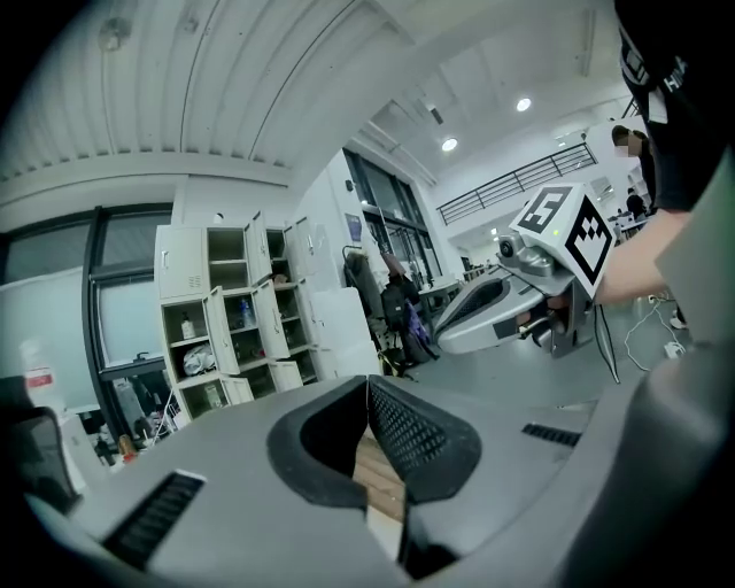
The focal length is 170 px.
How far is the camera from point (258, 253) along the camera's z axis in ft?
3.034

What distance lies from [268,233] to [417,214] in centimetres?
506.8

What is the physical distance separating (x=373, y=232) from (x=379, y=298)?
1973 millimetres

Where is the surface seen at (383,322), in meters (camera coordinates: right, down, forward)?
(0.225, 0.411, 2.305)

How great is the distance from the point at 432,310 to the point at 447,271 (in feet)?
9.877

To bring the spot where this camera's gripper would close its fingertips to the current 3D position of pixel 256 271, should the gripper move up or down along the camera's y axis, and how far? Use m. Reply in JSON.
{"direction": "up", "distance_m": 0.174}

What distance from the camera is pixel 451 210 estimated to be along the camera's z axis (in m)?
5.650

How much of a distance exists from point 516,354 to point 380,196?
4057 millimetres

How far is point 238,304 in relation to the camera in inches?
44.99

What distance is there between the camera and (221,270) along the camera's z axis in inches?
39.37

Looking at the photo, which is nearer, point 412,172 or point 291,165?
point 291,165

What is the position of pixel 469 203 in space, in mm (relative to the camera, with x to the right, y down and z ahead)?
(3623, -3097, 5243)

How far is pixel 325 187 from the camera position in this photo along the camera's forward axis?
227.2cm

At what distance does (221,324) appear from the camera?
0.690 meters

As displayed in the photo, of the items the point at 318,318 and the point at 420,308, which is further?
the point at 420,308

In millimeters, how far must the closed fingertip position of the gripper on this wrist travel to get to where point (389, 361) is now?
1508

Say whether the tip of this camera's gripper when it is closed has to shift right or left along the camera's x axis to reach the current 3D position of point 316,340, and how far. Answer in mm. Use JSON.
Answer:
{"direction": "left", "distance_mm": 321}

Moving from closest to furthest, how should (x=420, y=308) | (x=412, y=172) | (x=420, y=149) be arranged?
1. (x=420, y=308)
2. (x=420, y=149)
3. (x=412, y=172)

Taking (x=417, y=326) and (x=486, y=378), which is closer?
(x=486, y=378)

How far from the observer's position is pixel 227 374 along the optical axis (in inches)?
29.81

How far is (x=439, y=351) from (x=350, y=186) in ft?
9.217

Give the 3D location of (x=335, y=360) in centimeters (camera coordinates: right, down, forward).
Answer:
(-18.7, 42.4, 102.7)

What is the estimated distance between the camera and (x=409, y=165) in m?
4.777

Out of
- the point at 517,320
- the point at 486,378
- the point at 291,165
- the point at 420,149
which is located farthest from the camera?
the point at 420,149

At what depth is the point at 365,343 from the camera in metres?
1.462

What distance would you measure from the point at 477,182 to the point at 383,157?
3573 mm

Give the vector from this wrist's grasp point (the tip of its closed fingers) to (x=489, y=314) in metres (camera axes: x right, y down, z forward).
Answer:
(0.107, -0.032, 0.032)
